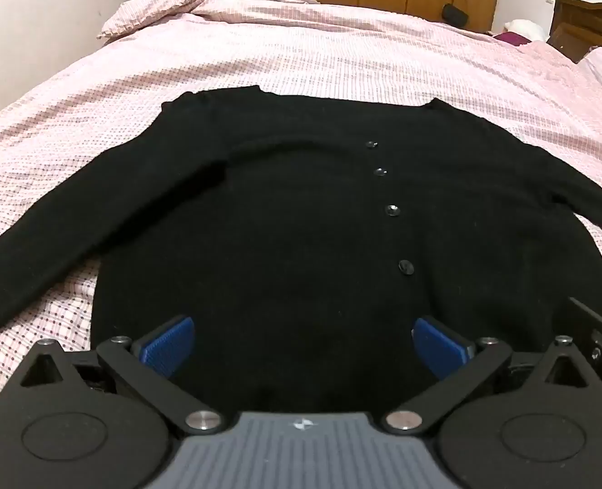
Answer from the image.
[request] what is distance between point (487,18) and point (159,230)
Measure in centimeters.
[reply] roughly 354.3 centimeters
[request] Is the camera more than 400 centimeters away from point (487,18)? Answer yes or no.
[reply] no
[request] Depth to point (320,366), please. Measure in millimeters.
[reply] roughly 171 millimeters
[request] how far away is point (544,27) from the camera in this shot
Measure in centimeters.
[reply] roughly 161.9 centimeters
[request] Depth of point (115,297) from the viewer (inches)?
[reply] roughly 7.6 inches
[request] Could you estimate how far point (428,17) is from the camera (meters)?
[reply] roughly 2.438 meters
